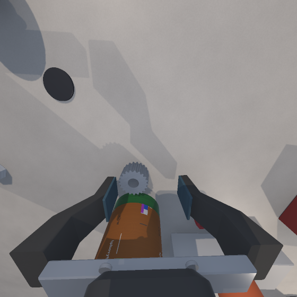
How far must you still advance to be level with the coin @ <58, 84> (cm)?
Around 0.8 cm.
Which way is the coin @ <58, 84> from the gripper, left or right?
Left.
